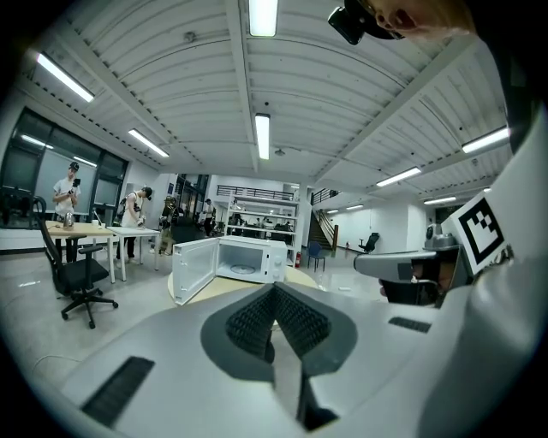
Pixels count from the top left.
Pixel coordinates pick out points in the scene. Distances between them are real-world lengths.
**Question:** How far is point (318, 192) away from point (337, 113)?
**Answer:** about 3.67m

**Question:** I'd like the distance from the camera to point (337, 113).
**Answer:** about 1.50m

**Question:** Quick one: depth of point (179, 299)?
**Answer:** about 0.40m

